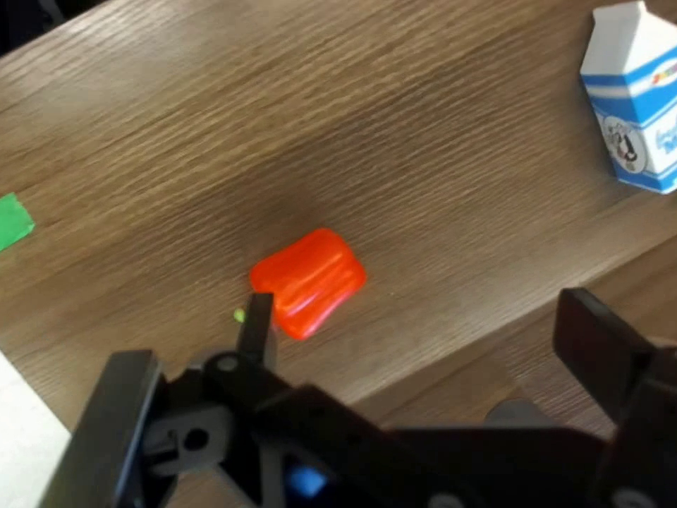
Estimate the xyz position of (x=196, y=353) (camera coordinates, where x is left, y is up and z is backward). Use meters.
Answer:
(0.090, -0.063, -0.324)

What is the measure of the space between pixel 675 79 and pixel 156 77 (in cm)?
26.0

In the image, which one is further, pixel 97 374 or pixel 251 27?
pixel 97 374

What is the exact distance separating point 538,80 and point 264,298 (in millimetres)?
250

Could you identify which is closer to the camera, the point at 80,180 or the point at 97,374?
the point at 80,180

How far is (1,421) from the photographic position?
1215mm

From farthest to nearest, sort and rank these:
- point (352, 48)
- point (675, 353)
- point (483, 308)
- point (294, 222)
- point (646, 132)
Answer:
point (483, 308)
point (294, 222)
point (352, 48)
point (646, 132)
point (675, 353)

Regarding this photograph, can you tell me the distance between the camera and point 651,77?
0.254m

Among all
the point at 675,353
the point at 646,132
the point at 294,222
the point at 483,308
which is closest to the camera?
the point at 675,353

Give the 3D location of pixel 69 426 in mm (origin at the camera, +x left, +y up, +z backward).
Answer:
(168, -108, -320)

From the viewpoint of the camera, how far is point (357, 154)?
307 mm

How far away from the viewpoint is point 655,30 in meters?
0.248

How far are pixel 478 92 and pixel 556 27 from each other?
0.191ft

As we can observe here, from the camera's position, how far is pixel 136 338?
1.028 ft

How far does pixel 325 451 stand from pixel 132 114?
0.243 metres

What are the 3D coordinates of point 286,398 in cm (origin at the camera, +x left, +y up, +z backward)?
(1.0, -2.6, -9.5)

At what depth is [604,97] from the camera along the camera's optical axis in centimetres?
27.7

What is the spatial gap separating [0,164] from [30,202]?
0.077 ft

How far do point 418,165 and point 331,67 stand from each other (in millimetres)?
78

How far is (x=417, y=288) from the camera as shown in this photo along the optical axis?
344mm

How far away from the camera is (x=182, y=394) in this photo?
112 millimetres

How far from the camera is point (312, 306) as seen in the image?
27.2cm

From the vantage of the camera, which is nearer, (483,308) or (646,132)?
(646,132)
